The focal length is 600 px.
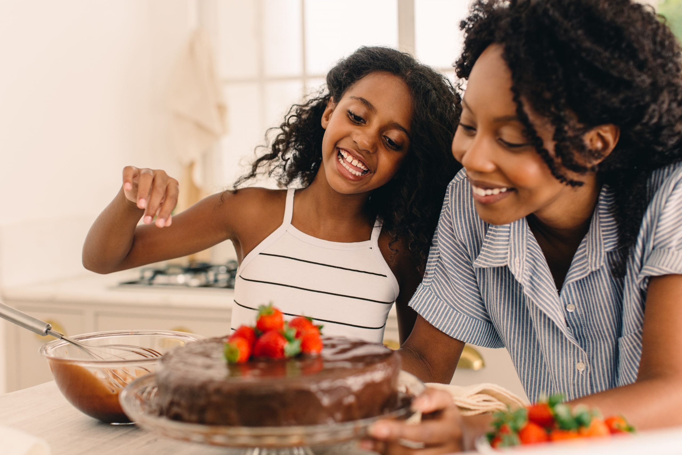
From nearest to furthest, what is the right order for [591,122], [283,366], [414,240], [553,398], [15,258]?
[553,398], [283,366], [591,122], [414,240], [15,258]

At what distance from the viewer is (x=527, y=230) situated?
44.1 inches

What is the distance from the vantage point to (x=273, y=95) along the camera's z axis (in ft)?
9.50

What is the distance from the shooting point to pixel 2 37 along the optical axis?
231 cm

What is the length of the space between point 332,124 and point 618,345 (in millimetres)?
772

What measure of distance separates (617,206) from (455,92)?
0.61 m

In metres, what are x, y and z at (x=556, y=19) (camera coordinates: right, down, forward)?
(0.31, -0.30, 0.85)

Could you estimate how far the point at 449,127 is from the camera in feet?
4.70

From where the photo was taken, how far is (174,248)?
1.50m

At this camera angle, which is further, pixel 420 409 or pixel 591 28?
pixel 591 28

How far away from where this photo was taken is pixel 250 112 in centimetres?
293

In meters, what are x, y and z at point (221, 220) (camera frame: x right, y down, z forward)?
(-0.31, -0.02, 1.54)

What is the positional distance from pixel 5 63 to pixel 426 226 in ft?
6.14

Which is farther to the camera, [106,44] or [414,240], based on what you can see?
[106,44]

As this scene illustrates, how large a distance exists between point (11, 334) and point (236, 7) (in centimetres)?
177

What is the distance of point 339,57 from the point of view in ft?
9.10

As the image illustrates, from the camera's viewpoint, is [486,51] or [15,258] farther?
[15,258]

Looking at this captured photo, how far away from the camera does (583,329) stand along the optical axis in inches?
42.7

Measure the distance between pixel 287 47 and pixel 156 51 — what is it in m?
0.66

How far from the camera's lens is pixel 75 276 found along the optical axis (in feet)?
8.80

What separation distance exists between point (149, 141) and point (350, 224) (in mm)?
1730

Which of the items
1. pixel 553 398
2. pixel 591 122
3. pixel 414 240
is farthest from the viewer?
pixel 414 240

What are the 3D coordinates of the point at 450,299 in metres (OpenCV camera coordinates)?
(0.22, 0.15, 1.21)
